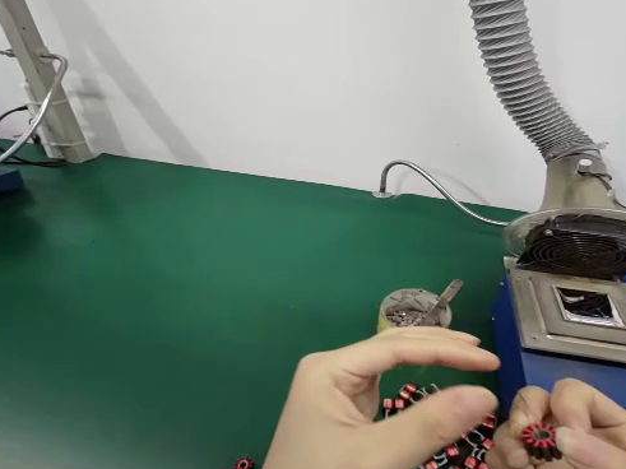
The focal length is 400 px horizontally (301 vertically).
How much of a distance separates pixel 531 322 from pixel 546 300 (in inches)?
1.58

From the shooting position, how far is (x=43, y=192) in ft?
3.174

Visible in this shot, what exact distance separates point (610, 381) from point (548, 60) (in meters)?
0.586

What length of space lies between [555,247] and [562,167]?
162mm

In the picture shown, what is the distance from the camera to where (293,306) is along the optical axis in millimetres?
904

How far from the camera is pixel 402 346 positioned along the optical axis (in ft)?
0.589

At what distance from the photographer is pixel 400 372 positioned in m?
0.467

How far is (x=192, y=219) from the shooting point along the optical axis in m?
1.004

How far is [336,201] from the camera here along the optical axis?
2.937 feet

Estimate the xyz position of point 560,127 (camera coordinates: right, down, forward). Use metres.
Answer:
(0.347, -0.197, 0.493)

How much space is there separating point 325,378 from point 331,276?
70.5 centimetres

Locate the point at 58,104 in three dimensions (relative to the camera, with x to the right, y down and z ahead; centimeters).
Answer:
(-55.2, -38.5, 91.2)

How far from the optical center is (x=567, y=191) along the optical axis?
46.5cm

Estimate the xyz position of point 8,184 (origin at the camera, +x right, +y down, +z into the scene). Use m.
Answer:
(-0.599, -0.144, 0.879)

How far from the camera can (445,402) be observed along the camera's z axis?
15.5 cm

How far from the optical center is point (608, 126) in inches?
23.45

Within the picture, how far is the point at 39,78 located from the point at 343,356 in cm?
102.1
